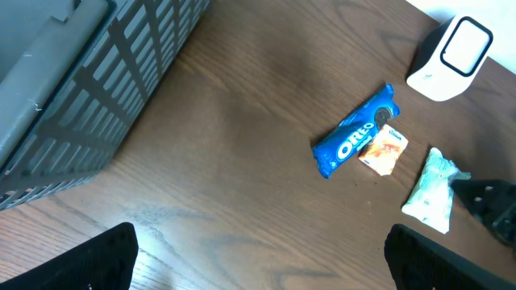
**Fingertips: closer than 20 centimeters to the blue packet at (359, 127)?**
no

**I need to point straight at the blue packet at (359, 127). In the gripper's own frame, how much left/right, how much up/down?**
15.7 centimeters right, 8.4 centimeters down

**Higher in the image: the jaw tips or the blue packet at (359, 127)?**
the blue packet at (359, 127)

